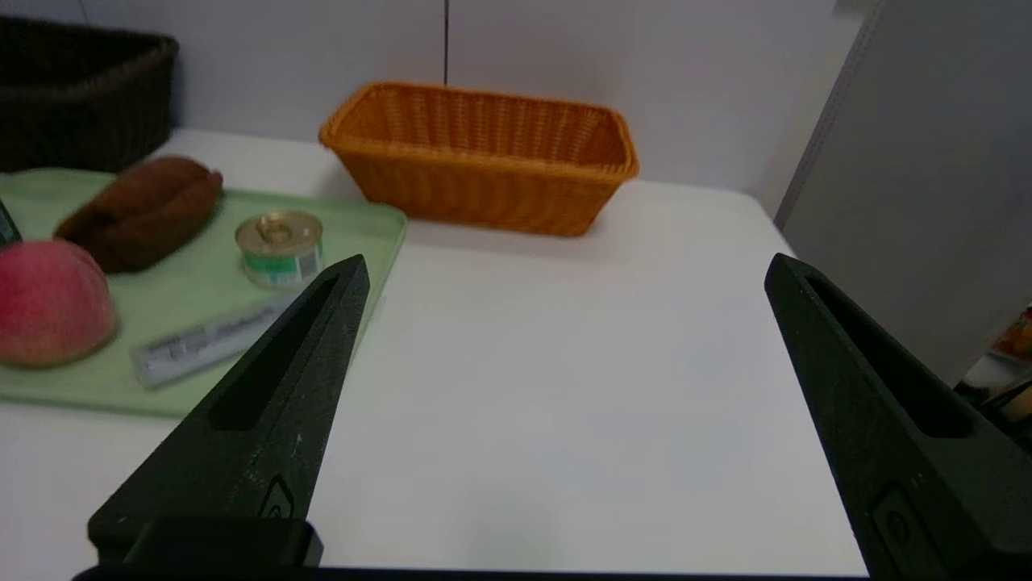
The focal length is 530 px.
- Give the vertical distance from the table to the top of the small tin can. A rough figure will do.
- 38 mm.
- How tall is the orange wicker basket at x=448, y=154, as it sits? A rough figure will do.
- 89 mm.
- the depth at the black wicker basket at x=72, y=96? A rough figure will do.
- 446 mm.
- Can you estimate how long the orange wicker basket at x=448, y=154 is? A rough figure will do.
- 269 mm.
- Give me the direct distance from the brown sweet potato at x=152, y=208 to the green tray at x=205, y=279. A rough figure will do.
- 66 mm.
